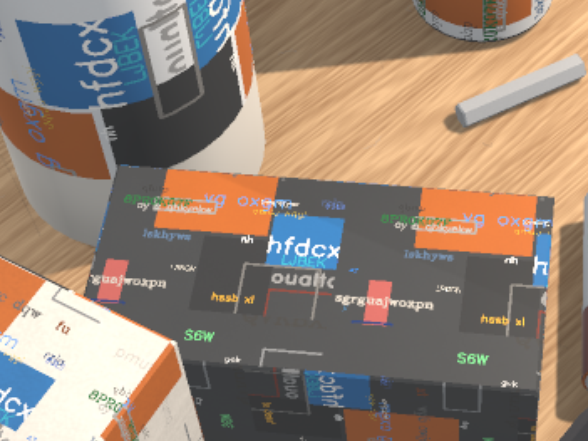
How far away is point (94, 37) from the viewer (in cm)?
48.6

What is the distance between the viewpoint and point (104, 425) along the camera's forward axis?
0.301 m

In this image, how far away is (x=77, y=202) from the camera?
0.554 m

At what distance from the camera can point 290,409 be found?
18.38 inches

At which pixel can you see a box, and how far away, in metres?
(342, 329), 0.455 metres

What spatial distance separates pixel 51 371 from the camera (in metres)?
0.309

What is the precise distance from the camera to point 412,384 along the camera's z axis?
0.445 metres

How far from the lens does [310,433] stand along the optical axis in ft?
1.564

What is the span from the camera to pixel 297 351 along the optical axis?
0.453 m
